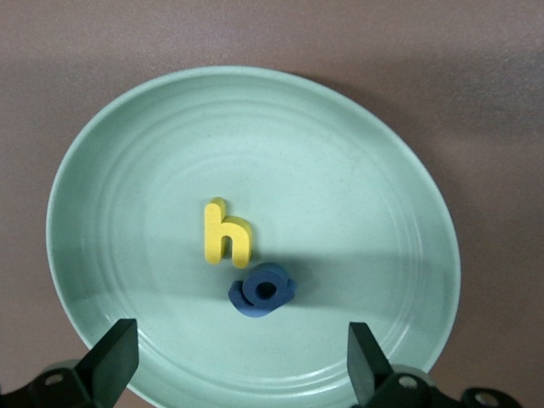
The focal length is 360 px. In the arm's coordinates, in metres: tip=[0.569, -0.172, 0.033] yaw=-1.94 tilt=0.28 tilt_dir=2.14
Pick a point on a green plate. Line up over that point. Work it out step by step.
Green plate: at (341, 205)
Where the gripper would land: (255, 306)
Error right in the picture ≈ 0.043 m
Error up in the picture ≈ 0.056 m
Picture right, in the arm's axes = (cos(yaw), sin(yaw)) = (cos(-1.94), sin(-1.94)) = (-0.361, -0.933)
Picture up, in the arm's axes = (-sin(yaw), cos(yaw)) = (0.933, -0.361)
Move = error right × picture right + error up × picture up = 0.043 × (-0.361, -0.933) + 0.056 × (0.933, -0.361) = (0.037, -0.060) m
New position = tip + move = (0.569, -0.172) + (0.037, -0.060) = (0.606, -0.232) m
Length of the move = √(0.037² + (-0.060)²) = 0.070 m
Lined up before the move (within 0.02 m)? 0.070 ≥ 0.02, so no
